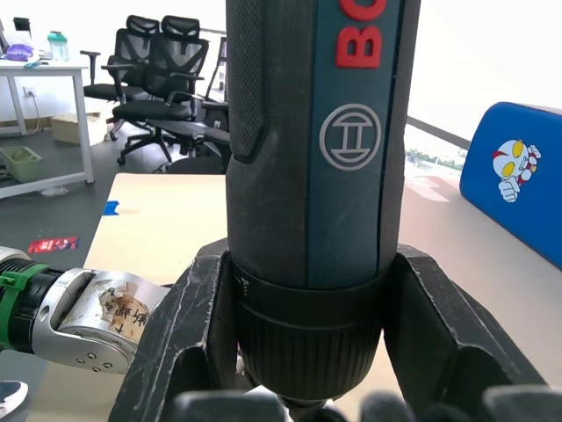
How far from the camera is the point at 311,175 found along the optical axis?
6.2 centimetres

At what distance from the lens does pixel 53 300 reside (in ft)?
0.67

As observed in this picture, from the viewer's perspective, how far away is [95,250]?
1.294ft

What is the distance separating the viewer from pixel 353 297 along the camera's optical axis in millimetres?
71

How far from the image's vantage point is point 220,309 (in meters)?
0.07

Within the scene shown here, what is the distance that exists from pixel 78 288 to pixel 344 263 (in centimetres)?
21.4

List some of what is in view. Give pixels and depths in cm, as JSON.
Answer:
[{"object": "blue case", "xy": [517, 179], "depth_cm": 55.0}, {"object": "screwdriver", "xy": [317, 176], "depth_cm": 6.2}]

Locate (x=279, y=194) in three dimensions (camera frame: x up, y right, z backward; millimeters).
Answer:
(3, -1, -64)

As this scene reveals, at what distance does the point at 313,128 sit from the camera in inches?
2.36

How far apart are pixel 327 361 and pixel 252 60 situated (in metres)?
0.06

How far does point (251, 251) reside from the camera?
7.0cm

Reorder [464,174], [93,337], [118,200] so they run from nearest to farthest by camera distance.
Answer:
[93,337] → [118,200] → [464,174]

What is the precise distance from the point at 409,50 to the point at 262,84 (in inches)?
1.07

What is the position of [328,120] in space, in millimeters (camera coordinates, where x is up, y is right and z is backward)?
(15, 8, -60)

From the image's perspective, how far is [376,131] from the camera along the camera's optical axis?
62mm

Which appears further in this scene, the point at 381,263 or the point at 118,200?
the point at 118,200

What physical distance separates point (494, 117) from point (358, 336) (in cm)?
66.6
